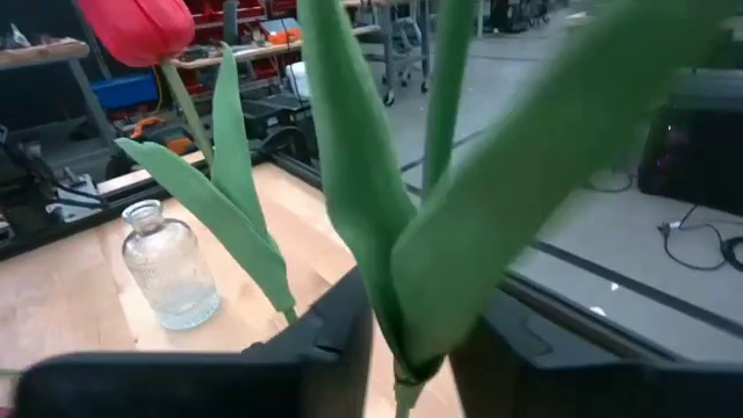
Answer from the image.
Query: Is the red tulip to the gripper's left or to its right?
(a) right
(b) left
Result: b
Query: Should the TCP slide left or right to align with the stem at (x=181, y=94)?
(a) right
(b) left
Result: b
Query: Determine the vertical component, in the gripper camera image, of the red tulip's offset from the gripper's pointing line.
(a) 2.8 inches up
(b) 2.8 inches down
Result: a
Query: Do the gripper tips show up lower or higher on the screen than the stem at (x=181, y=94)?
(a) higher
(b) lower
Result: b
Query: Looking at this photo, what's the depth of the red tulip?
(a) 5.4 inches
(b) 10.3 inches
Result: a
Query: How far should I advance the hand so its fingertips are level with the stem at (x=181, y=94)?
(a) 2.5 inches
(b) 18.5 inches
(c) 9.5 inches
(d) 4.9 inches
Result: a
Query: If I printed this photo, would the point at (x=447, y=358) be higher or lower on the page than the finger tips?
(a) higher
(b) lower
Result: b
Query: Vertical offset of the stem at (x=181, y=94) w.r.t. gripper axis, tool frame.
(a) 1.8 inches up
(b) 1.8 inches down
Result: a
